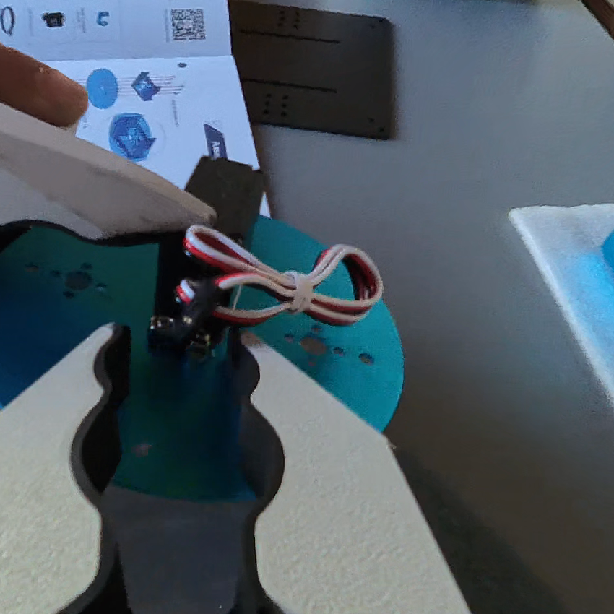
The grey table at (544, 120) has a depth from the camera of 40.5 centimeters.
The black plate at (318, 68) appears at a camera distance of 40.2 centimeters.
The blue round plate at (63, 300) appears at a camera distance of 15.2 centimeters.
